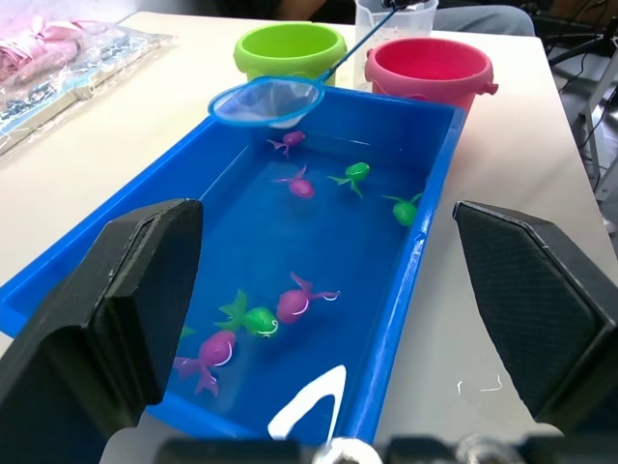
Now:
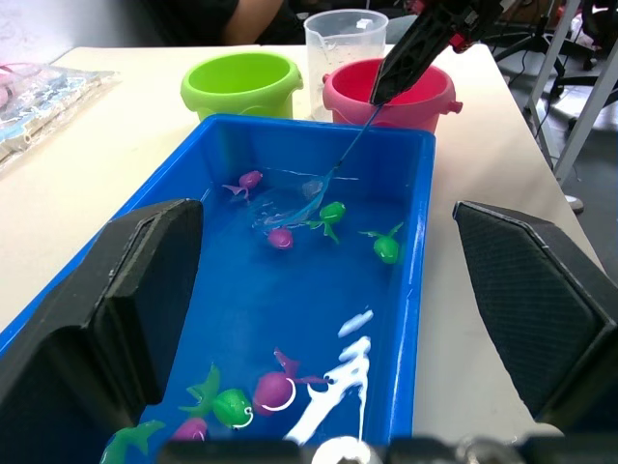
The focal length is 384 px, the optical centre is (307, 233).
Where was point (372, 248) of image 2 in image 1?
[391, 211]
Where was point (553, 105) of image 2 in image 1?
[612, 114]
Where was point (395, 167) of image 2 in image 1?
[424, 138]
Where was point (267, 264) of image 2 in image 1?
[295, 214]
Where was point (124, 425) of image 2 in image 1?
on the gripper
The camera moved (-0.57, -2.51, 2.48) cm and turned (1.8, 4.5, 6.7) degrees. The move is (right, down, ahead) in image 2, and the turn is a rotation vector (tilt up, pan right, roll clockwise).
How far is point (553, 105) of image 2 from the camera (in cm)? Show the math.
In image 1: (612, 114)
Lens distortion: too large to triangulate
Depth by eye ≈ 183.9 cm
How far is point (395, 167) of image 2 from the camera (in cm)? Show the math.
In image 1: (424, 138)
Lens distortion: small
With the camera's turn undone = (424, 138) rotated by (-1.8, -4.5, -6.7) degrees = (380, 141)
Parallax in y = 141 - 167 = -26 px
Pixels from centre = 141 - 233 = -92 px
Depth = (focal length × move down - pixels from centre × move ahead) / parallax = (384 × (-2.51) - (-92) × 2.48) / (-26) = (-963.84 - (-228.16)) / (-26) = -735.68 / (-26) = 28.3 cm
